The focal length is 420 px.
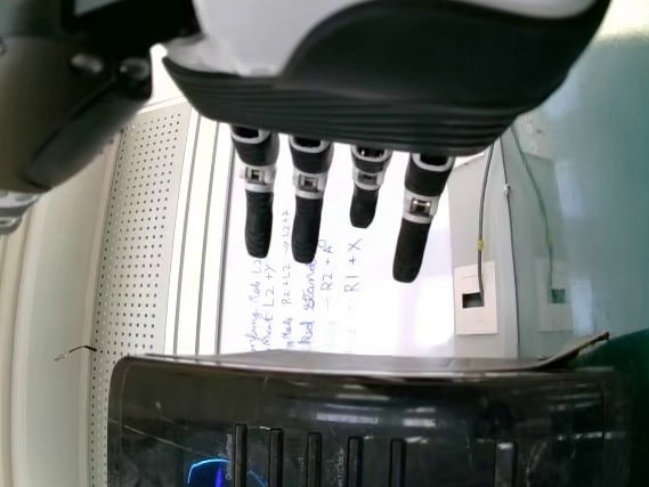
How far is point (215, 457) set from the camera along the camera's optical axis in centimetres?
17.2

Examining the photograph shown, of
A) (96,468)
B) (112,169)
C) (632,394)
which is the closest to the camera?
(632,394)

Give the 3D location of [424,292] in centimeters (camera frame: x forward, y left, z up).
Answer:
(70.4, -17.2, -8.5)

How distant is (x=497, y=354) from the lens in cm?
60.5

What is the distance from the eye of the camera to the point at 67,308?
0.916 m

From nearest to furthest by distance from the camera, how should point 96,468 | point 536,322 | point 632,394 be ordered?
1. point 632,394
2. point 536,322
3. point 96,468

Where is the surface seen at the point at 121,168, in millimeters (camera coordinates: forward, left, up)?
(1133, 599, 217)

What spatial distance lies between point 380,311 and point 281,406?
1.924 feet

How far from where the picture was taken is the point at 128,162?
1134mm

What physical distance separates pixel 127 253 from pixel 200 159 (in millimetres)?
316

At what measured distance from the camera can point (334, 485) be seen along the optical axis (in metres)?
0.155

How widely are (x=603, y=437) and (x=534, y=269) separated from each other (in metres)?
0.495

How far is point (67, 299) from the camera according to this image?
3.014 ft

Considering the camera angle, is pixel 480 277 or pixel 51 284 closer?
pixel 480 277

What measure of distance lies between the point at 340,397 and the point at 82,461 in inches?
41.09

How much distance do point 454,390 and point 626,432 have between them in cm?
7.3

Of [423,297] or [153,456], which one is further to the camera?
[423,297]

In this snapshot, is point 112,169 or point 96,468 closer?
point 96,468

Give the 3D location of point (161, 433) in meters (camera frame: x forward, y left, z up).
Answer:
(0.183, 0.080, -0.094)

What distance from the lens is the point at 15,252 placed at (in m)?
0.785

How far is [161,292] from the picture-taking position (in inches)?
37.77

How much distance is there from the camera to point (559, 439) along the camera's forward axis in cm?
13.4

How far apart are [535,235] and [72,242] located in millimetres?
1037
